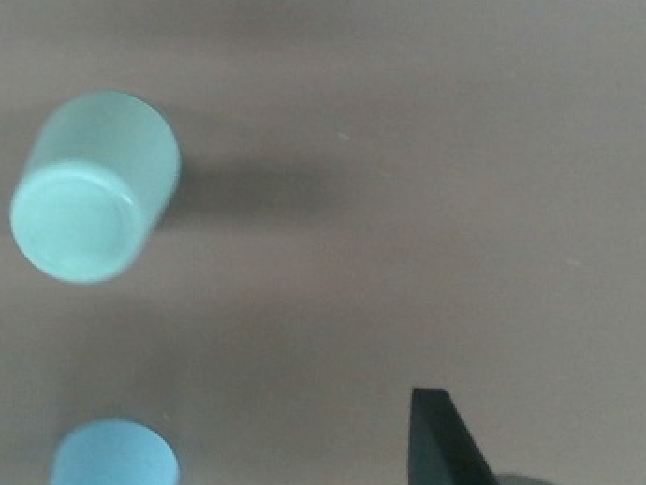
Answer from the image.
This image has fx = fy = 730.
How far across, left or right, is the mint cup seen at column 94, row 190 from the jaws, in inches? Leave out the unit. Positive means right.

-2.1

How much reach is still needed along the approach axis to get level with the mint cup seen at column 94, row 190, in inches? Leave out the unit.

5.5

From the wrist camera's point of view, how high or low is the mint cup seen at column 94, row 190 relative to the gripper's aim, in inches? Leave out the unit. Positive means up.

0.9

